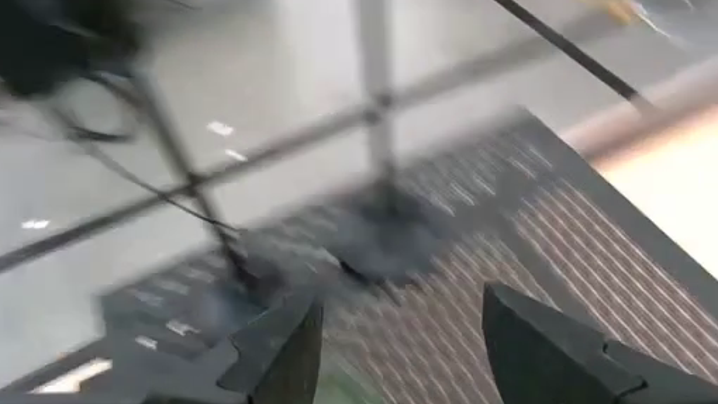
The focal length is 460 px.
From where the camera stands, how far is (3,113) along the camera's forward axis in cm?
191.9

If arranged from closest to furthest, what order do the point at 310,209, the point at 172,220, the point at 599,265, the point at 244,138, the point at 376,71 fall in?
the point at 599,265 < the point at 310,209 < the point at 172,220 < the point at 244,138 < the point at 376,71

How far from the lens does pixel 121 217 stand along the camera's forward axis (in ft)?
5.143

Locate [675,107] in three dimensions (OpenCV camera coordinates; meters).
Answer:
(0.360, -0.107, 0.516)

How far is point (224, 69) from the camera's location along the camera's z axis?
2040 millimetres

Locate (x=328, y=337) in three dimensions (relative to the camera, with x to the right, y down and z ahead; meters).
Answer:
(-0.016, 0.073, 0.242)

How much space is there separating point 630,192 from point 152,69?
2.091 metres

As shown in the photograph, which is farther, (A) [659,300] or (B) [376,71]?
(B) [376,71]

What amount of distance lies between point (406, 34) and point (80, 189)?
1.495 m

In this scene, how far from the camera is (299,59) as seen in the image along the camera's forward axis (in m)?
2.053

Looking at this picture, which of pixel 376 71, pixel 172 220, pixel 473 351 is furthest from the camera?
pixel 376 71

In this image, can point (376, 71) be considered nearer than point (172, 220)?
No

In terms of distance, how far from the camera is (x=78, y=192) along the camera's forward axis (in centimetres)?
165.5

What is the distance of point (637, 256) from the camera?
0.260 metres

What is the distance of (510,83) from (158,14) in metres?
1.757

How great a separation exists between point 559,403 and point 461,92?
1891 mm

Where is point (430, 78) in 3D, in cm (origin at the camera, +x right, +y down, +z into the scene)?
(29.6, -51.3, 192.2)

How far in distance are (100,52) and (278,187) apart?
43.47 inches

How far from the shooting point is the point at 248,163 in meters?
1.682

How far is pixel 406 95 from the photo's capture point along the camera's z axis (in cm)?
186.7

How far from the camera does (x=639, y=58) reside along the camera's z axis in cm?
193.5

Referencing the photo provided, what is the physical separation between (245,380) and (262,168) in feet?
5.391

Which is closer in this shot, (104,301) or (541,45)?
(104,301)
